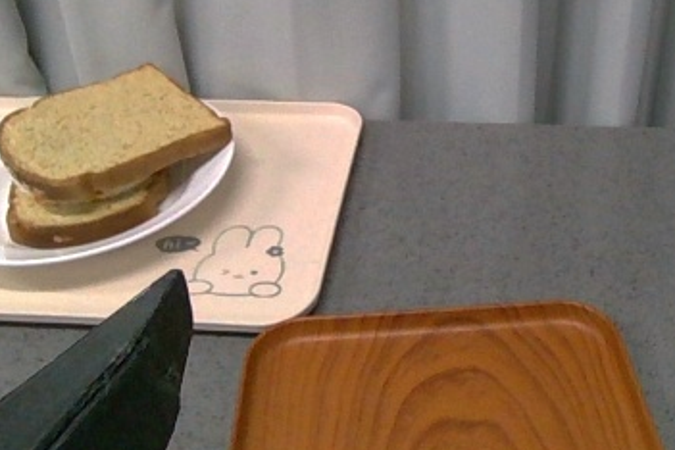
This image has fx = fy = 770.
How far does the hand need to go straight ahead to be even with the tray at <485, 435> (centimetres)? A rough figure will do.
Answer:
19 centimetres
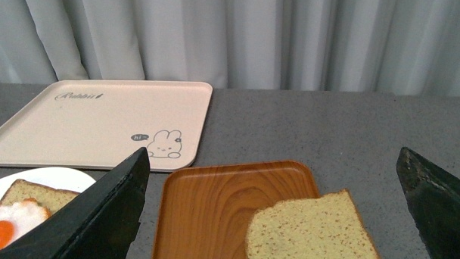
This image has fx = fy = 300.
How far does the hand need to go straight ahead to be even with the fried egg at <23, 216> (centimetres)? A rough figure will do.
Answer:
16 centimetres
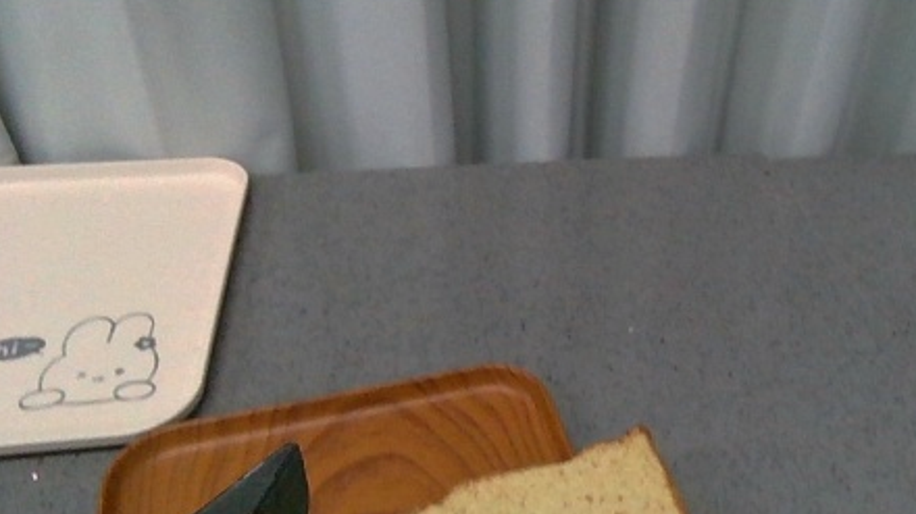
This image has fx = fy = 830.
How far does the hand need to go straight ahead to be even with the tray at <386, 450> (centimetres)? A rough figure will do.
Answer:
25 centimetres
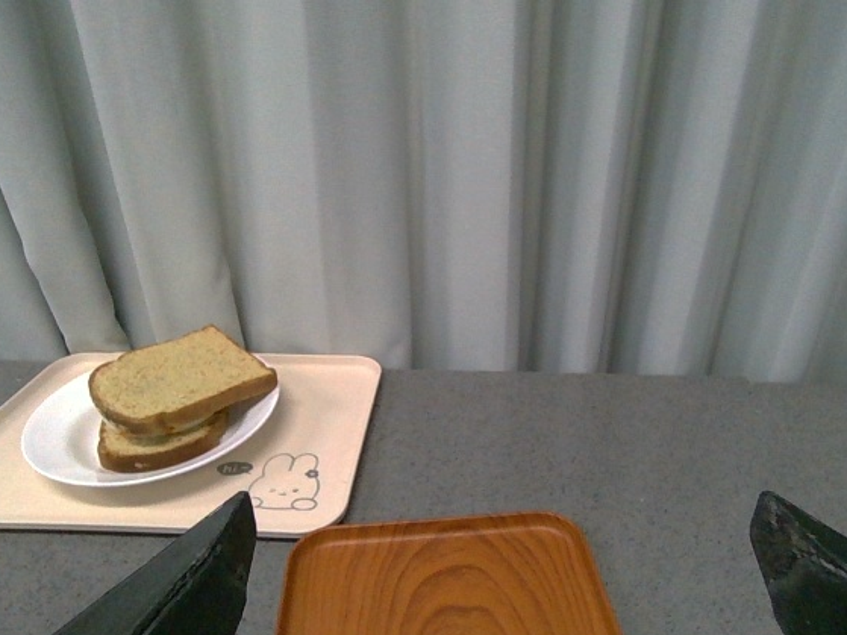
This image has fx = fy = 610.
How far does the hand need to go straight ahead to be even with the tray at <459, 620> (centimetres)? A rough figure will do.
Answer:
19 centimetres
